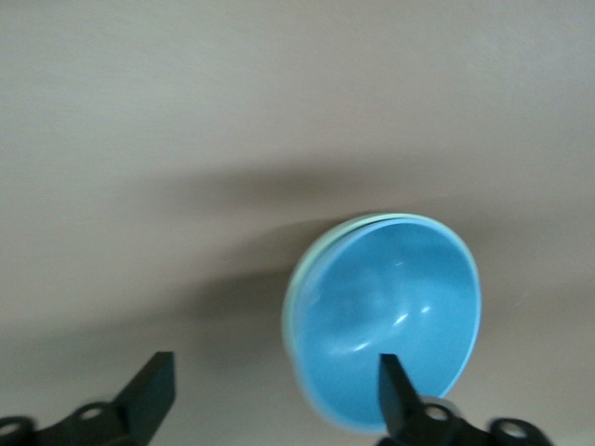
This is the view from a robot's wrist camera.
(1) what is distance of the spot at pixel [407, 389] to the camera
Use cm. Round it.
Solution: Estimated at 12 cm.
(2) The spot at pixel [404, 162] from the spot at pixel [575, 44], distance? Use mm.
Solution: They're about 154 mm apart.
